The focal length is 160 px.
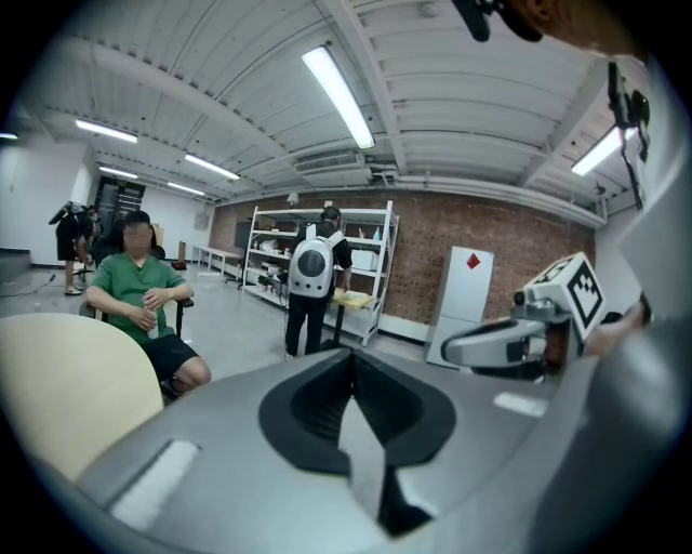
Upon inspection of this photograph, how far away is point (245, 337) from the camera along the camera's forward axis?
1693 mm

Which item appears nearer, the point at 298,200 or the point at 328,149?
the point at 328,149

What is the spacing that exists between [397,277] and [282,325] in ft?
6.236

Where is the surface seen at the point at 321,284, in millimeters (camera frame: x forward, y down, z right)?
(1093, 73, -177)

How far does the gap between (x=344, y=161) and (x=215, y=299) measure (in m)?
3.271

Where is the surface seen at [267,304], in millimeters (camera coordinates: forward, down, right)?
(2898, 600, -1531)

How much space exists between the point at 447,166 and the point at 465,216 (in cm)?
84.1

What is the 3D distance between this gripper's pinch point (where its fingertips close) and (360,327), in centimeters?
236.4

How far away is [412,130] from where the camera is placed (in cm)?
154.5

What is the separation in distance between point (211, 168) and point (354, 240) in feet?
10.043

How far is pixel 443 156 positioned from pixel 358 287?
2.448 meters

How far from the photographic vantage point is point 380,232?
262.2cm

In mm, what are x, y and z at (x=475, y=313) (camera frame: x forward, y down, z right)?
(1561, 460, 1463)

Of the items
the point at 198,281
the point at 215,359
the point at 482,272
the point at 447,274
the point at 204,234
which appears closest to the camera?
the point at 215,359

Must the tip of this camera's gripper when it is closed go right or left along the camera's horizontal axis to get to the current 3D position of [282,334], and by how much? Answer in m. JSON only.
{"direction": "left", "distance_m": 0.852}

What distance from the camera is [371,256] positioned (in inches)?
81.41

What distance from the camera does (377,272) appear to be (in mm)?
2008

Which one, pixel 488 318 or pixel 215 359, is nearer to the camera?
pixel 215 359

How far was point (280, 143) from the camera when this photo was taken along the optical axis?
2.136 meters

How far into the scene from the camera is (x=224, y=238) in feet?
15.792

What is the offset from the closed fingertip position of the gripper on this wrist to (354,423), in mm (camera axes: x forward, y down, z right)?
(810, 1026, 38)

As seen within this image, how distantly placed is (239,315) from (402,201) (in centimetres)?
319.2

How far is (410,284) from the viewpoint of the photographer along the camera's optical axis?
245.0 centimetres

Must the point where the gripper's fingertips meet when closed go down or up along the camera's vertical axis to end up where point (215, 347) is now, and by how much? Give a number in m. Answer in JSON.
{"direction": "down", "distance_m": 0.719}

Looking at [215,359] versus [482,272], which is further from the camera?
[482,272]

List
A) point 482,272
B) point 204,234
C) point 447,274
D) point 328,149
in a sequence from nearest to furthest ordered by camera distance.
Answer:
point 482,272 < point 447,274 < point 328,149 < point 204,234

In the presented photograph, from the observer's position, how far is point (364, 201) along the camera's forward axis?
279.4cm
